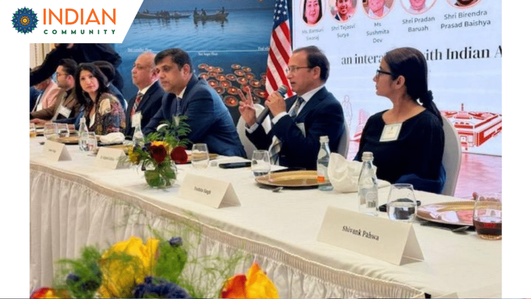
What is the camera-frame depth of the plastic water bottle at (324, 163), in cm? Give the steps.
Opposite edges: (322, 135), (325, 191)
True span across the view ~ 18.8 cm
Span in pixels = sqrt((325 - 322)**2 + (191 - 135)**2) = 56 px
Focal length ~ 680 px
Distance = focal length * true span / span in pixels = 680 * 18.8 / 56 = 228.3 cm
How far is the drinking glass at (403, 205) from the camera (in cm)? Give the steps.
Opposite edges: (402, 183), (402, 221)
True span across the view ~ 8.9 cm
Span in pixels = 221 - 183 = 38 px
Distance = focal length * true span / span in pixels = 680 * 8.9 / 38 = 159.3 cm
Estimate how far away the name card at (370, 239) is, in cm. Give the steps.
Opposite edges: (318, 234), (424, 257)
True span across the view ~ 21.4 cm
Span in pixels = sqrt((424 - 318)**2 + (257 - 234)**2) = 108 px
Distance = focal length * true span / span in pixels = 680 * 21.4 / 108 = 134.7 cm
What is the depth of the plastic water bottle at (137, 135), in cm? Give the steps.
Opposite edges: (139, 125), (142, 147)
True span across the view ~ 10.3 cm
Span in pixels = sqrt((142 - 139)**2 + (147 - 125)**2) = 22 px
Distance = focal length * true span / span in pixels = 680 * 10.3 / 22 = 318.4 cm
